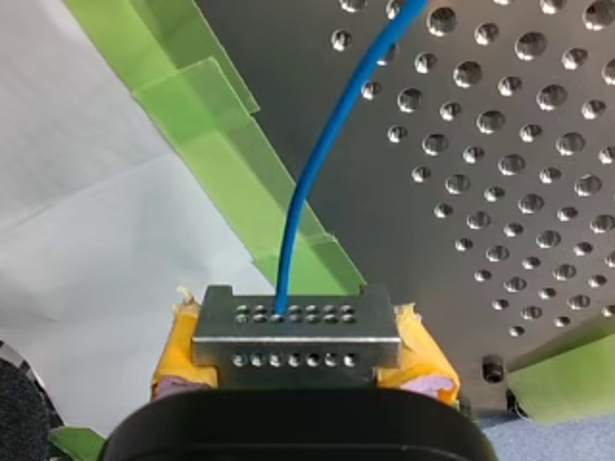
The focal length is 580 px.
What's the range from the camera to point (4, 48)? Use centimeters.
22.3
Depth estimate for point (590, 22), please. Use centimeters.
17.8
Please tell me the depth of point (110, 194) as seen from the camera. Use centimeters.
26.4
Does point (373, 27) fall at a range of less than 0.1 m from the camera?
No
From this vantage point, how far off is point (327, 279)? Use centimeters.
27.1
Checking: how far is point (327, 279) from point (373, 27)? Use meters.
0.121
